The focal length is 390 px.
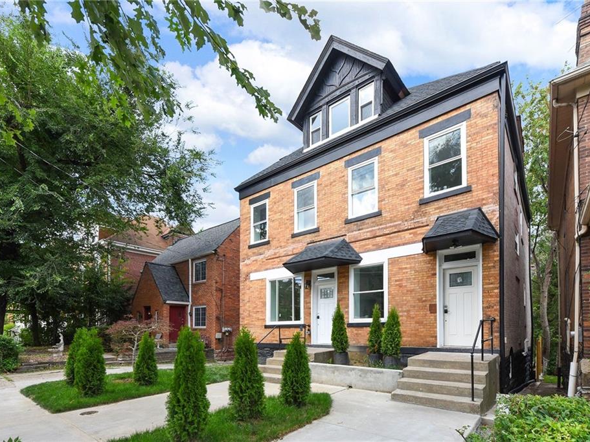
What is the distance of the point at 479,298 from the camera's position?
8543 millimetres

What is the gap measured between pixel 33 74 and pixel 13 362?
1018cm

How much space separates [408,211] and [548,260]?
14.7 metres

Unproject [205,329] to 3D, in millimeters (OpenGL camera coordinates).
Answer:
(-4482, -5436, -19788)

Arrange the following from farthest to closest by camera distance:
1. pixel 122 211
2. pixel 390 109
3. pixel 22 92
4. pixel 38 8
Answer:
pixel 122 211
pixel 22 92
pixel 390 109
pixel 38 8

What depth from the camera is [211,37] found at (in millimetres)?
3763

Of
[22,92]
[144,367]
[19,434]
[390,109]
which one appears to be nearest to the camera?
[19,434]

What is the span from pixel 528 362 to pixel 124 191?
57.0 feet

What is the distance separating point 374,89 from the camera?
1180cm

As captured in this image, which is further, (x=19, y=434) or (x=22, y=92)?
(x=22, y=92)

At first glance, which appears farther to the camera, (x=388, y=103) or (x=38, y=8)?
(x=388, y=103)

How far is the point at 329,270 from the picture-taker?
11.8 meters

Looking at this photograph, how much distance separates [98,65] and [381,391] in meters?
7.74

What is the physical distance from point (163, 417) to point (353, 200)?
24.4ft

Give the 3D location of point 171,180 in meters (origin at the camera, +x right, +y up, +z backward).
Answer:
(-5.60, 1.85, -17.89)

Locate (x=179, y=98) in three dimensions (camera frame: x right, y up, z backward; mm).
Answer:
(-5221, 5554, -17789)

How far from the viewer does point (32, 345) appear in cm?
2078

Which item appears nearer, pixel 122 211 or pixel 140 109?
pixel 140 109

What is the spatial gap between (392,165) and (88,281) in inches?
702

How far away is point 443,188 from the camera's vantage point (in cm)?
954

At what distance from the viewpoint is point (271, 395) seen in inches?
314

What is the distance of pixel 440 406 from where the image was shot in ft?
22.3

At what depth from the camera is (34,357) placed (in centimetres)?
1579
